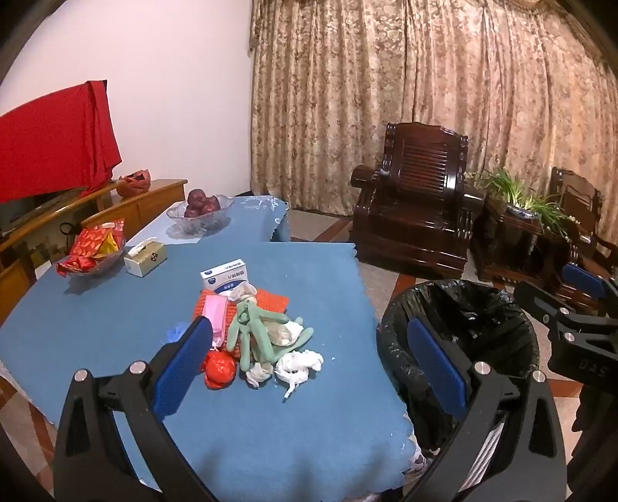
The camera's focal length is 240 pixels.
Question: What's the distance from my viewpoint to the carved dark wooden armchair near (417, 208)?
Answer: Roughly 159cm from the viewpoint.

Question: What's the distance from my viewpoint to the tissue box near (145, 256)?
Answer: Roughly 55cm from the viewpoint.

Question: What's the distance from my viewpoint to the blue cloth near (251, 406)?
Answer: Roughly 28cm from the viewpoint.

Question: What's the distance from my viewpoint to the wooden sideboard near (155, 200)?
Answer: Roughly 128cm from the viewpoint.

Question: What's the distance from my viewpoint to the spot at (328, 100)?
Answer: Roughly 197cm from the viewpoint.

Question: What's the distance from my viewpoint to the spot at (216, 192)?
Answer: Roughly 228cm from the viewpoint.

